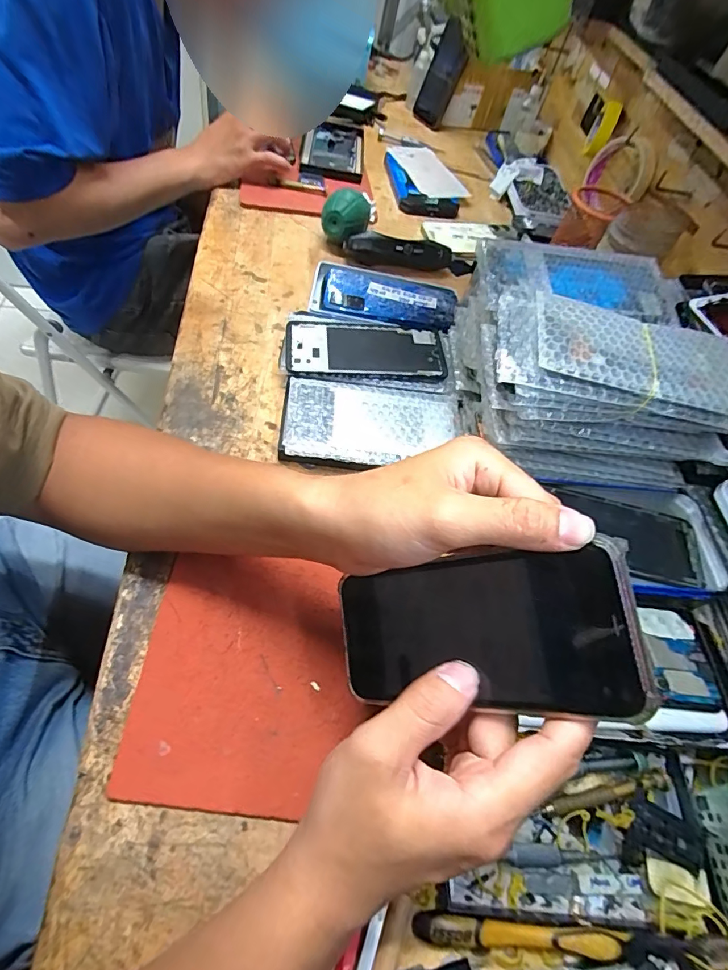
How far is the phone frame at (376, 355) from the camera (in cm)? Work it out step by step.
Edge pixels: (284, 347), (444, 355)
True span across the view ≈ 16.5 cm
Apparent span = √((444 − 284)² + (355 − 347)²) = 160 px
Focal length ≈ 450 px
Distance from the camera = focal length × true span / apparent span = 450 × 16.5 / 160 = 46.4 cm
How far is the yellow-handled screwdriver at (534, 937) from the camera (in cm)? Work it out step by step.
Edge pixels: (411, 927), (624, 947)
True span across the view ≈ 11.8 cm
Apparent span = √((624 − 411)² + (947 − 927)²) = 214 px
Distance from the camera = focal length × true span / apparent span = 450 × 11.8 / 214 = 24.8 cm
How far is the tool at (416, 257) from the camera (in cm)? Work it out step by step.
Edge pixels: (343, 244), (475, 265)
True span across the view ≈ 17.6 cm
Apparent span = √((475 − 343)² + (265 − 244)²) = 134 px
Distance from the camera = focal length × true span / apparent span = 450 × 17.6 / 134 = 59.1 cm
